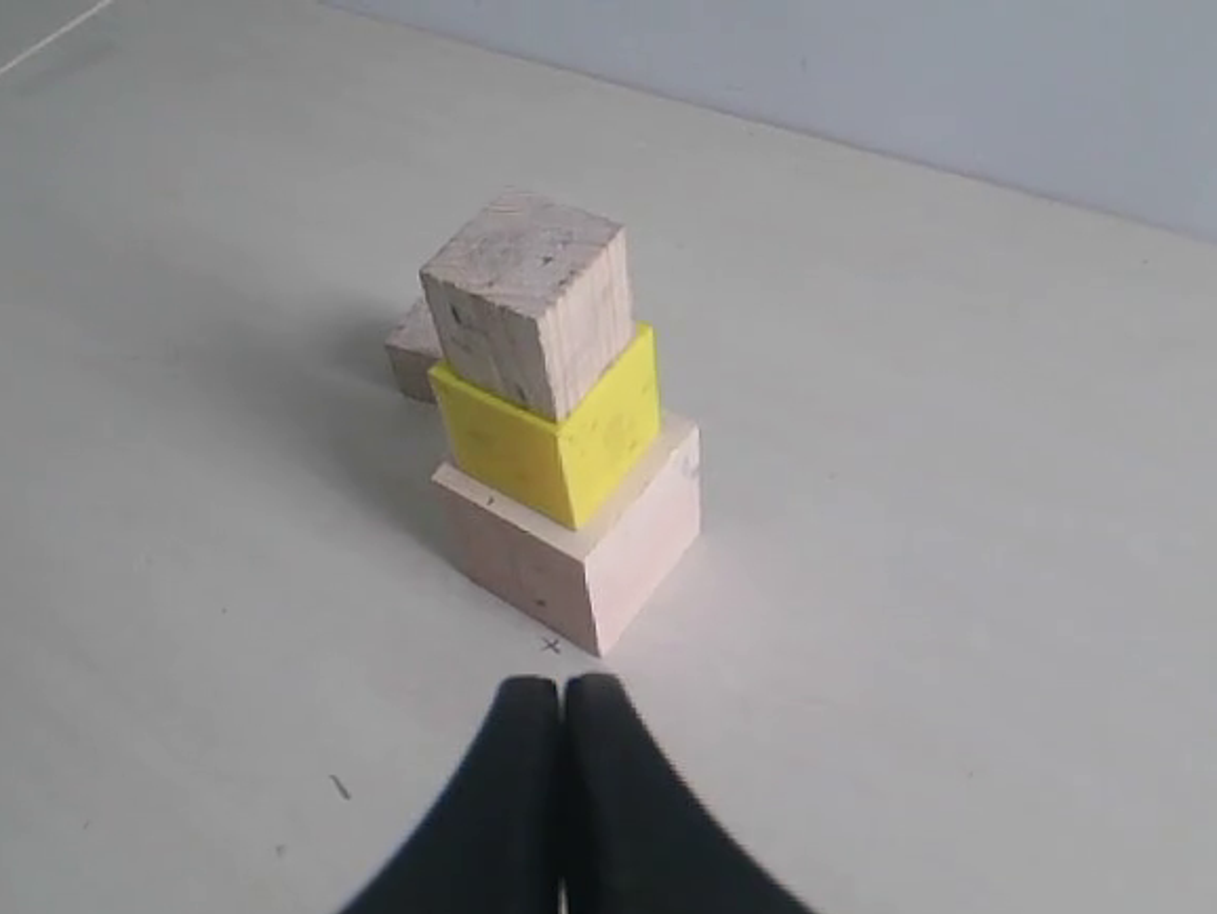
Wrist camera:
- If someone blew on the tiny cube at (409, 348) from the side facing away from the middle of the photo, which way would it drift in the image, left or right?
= right
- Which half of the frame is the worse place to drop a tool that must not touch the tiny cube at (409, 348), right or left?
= left
